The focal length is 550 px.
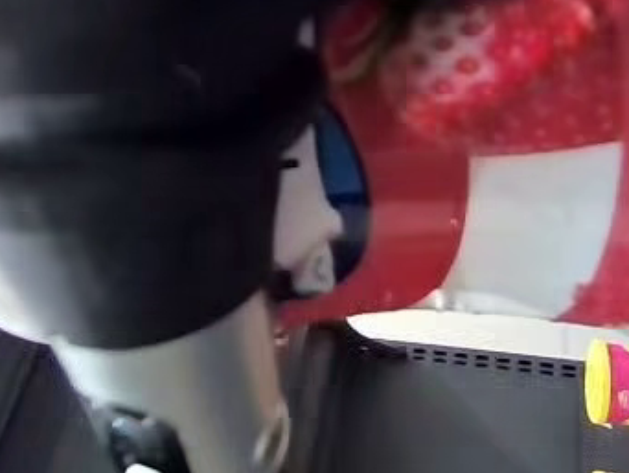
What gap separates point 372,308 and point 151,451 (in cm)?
3.8

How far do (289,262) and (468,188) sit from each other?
29 mm

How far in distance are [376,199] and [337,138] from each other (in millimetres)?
11

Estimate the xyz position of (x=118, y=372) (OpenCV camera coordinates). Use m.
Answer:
(-0.024, 0.017, 0.073)

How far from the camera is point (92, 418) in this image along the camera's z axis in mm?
80

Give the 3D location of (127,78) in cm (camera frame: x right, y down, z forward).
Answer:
(-1.7, -1.5, 5.2)

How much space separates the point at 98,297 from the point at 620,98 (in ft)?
0.23

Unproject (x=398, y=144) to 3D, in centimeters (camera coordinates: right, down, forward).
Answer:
(1.2, -1.3, 7.8)

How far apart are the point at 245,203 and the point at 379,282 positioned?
31 millimetres

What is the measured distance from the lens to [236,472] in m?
0.09

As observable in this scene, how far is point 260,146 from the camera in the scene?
0.204 ft

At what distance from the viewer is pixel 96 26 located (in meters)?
0.05

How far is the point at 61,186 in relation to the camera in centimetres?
5.7

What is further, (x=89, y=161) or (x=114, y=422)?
(x=114, y=422)

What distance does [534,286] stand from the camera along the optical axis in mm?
87

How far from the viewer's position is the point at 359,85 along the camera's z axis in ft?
0.25

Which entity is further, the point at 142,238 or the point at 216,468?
the point at 216,468

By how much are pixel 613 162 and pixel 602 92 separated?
0.034 ft

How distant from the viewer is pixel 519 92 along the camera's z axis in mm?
72

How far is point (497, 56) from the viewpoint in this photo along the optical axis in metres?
0.07

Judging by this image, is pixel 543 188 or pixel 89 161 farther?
pixel 543 188
